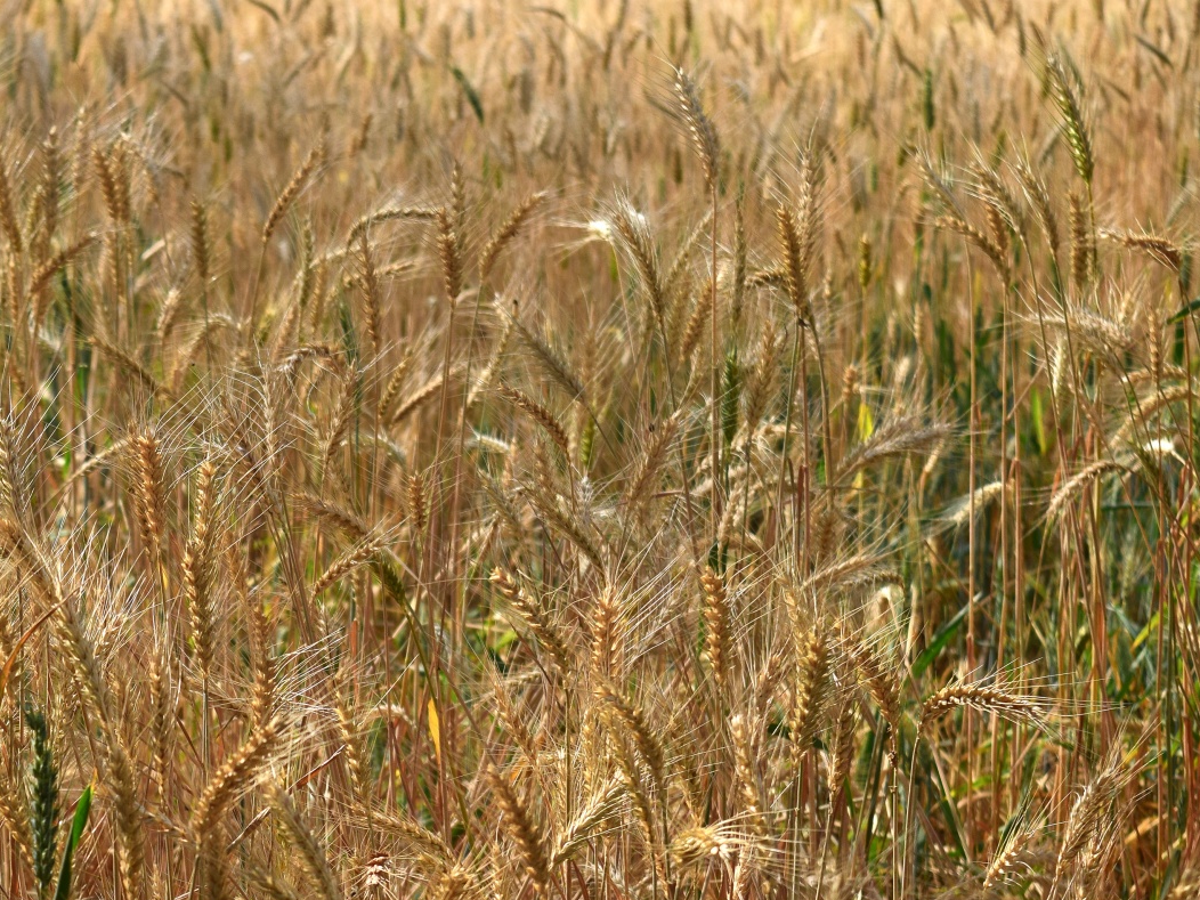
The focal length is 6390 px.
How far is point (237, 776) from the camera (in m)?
2.834
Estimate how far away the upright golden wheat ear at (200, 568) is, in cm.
308.1
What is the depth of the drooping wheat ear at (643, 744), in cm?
294.4
